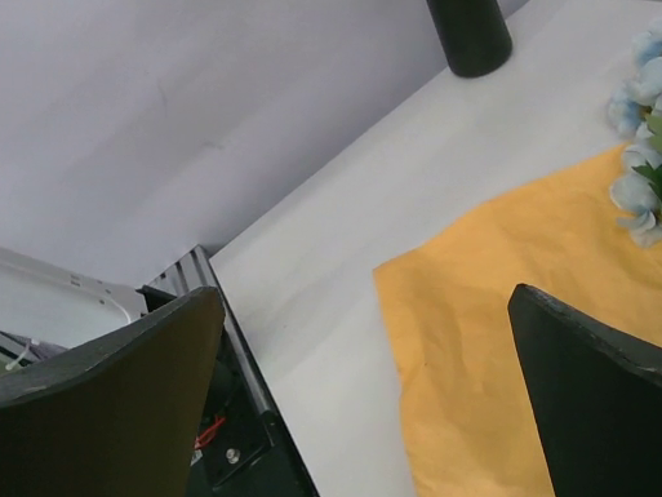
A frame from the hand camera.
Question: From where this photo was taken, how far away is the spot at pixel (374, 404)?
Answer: Roughly 47.3 cm.

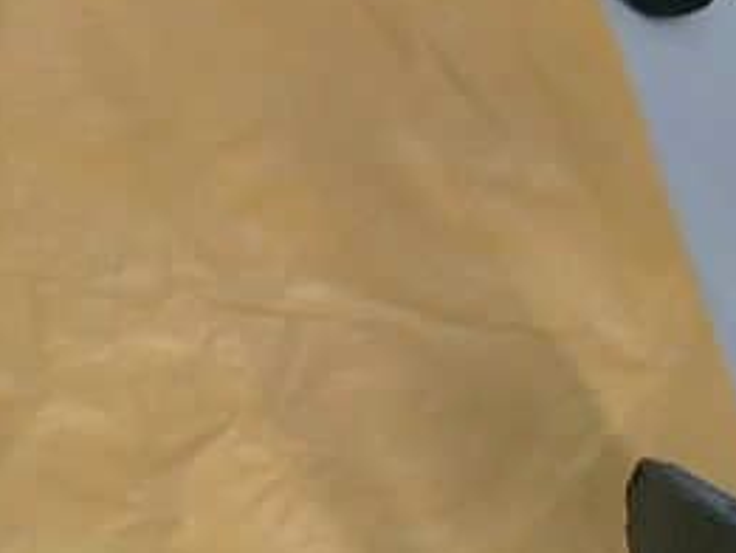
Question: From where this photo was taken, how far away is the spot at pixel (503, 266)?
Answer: Roughly 54.3 cm.

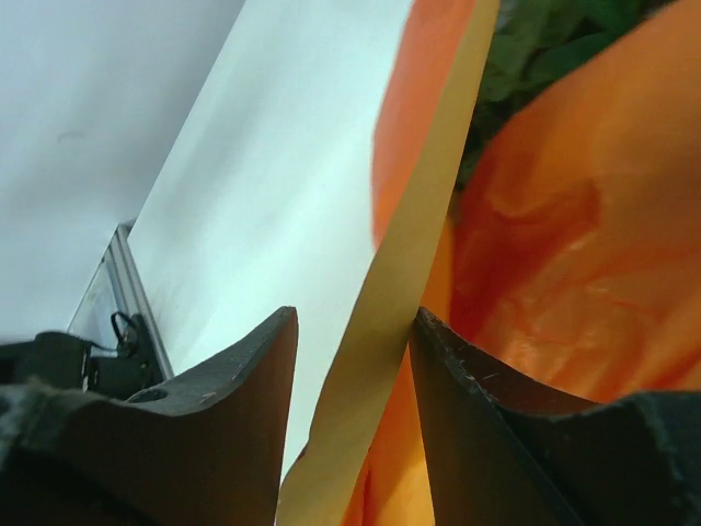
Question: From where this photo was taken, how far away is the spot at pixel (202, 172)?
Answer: Roughly 56.2 cm.

